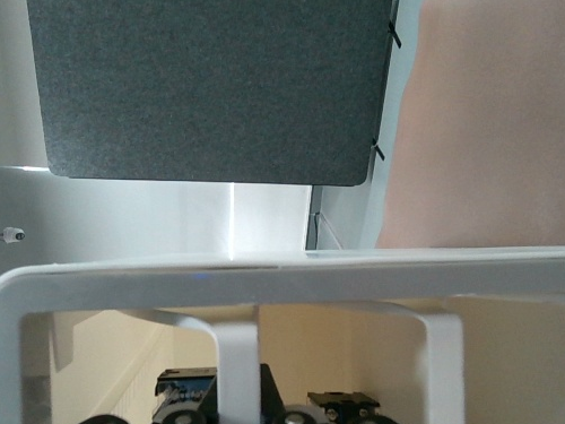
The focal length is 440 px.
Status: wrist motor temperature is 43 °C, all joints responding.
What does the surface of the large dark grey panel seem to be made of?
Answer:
It seems to be covered in a felt-like fabric.
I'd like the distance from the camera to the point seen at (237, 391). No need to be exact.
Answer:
13 centimeters.
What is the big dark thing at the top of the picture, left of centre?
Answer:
It is a flat dark grey panel with rounded corners.
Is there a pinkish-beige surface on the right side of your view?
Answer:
Yes, a plain pinkish-beige surface fills the upper right.
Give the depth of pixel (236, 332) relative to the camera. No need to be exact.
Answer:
13 centimeters.
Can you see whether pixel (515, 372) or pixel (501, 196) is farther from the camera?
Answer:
Pixel (501, 196).
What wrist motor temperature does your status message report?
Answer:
43 °C
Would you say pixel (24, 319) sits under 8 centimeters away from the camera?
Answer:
No.
